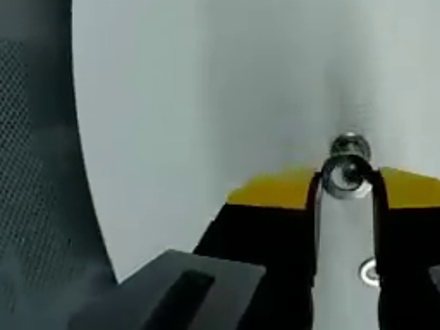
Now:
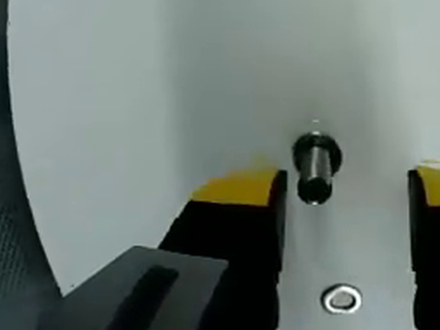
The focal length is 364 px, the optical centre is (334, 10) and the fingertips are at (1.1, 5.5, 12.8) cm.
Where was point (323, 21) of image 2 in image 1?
[356, 41]
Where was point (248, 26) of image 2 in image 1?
[294, 45]
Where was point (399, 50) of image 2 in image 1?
[416, 65]
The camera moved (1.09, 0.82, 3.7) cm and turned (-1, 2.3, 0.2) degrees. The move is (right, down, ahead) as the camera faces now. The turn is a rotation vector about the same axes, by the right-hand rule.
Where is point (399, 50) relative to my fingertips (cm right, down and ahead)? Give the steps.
Same point in image 1: (416, 65)
Lens distortion: small
With the camera's turn undone = (416, 65) rotated by (1, -2.3, -0.2) degrees = (401, 58)
Disparity in y = 58 - 50 = 8 px, too small to triangulate
Estimated depth ≈ 16.2 cm
Right of the camera = (x - centre x) · depth / focal length = (399 - 334) · 16.2 / 364 = 2.9 cm
Down from the camera = (y - centre y) · depth / focal length = (50 - 10) · 16.2 / 364 = 1.8 cm
From the fingertips = (right, down, depth) - fingertips = (2.9, 1.8, 16.2) - (1.1, 5.5, 12.8) = (1.8, -3.7, 3.4) cm
Is that point where the fingertips would close? no
